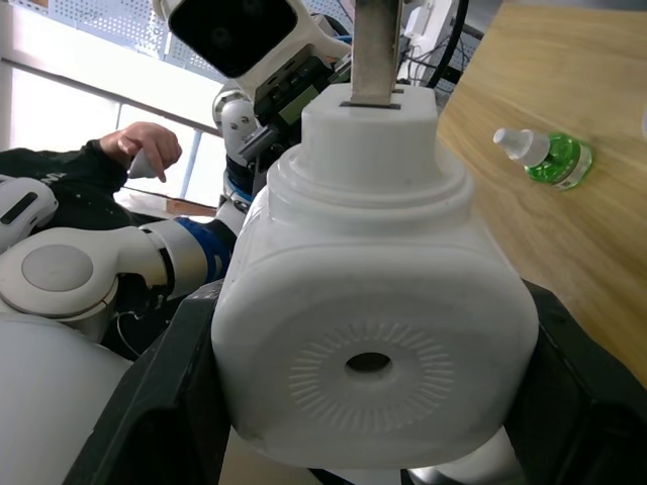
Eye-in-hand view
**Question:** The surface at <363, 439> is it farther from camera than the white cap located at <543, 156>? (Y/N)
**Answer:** N

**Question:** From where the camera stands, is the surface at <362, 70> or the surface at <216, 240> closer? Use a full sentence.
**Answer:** The nearer to the camera, of the surface at <362, 70> and the surface at <216, 240>, is the surface at <362, 70>.

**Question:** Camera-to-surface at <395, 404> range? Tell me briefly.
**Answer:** The depth of the surface at <395, 404> is 75 mm.

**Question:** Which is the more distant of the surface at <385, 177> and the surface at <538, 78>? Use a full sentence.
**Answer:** Of the surface at <385, 177> and the surface at <538, 78>, the more remote from the camera is the surface at <538, 78>.

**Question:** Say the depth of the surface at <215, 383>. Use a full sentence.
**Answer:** In this image, the depth of the surface at <215, 383> is roughly 71 mm.

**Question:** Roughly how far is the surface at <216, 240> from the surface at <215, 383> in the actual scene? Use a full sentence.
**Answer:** In the real scene, the surface at <216, 240> and the surface at <215, 383> are separated by 282 mm, point to point.

